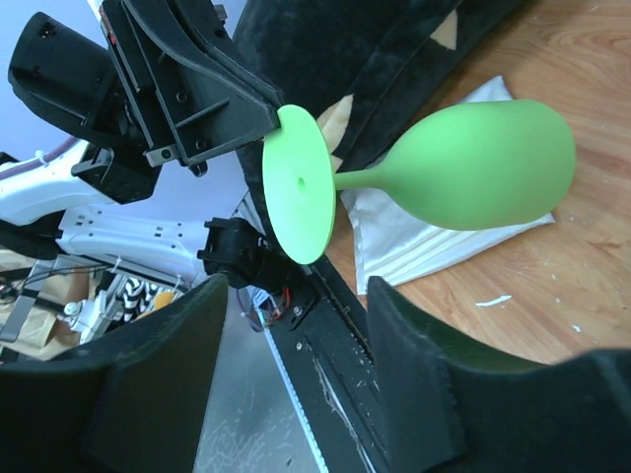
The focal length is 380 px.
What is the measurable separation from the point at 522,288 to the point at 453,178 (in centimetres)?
20.4

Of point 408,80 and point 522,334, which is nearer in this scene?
point 522,334

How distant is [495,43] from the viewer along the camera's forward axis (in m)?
0.480

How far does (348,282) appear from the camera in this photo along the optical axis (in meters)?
0.518

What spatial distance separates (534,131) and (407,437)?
18.4cm

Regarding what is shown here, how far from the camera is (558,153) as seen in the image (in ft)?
0.684

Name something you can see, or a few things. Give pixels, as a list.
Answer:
- green wine glass (473, 163)

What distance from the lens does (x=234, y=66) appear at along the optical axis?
0.201 m

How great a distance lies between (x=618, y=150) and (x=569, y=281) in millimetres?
123

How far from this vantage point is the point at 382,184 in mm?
202

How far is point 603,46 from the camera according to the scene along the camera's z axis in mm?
372

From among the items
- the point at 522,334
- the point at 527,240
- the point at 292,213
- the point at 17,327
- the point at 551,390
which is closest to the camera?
the point at 551,390

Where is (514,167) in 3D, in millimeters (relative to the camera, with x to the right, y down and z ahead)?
(105, -35, 198)

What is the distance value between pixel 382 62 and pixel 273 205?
290 mm

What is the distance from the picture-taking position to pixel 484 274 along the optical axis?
0.376 metres

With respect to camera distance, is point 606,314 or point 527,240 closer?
point 606,314

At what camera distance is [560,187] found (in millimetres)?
217

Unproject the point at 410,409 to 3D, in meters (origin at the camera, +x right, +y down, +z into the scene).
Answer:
(0.021, 0.038, 0.082)
